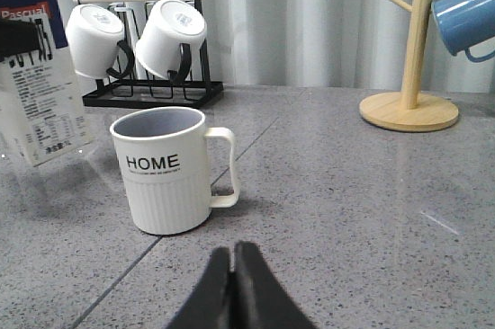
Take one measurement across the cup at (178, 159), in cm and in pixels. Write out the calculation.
Real size ≈ 11.5 cm
Edges: (165, 107), (196, 226)
Apparent size = √((196 − 165)² + (226 − 107)²) = 123 px
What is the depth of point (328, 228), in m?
0.390
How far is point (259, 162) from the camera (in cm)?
52.2
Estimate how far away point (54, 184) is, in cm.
50.6
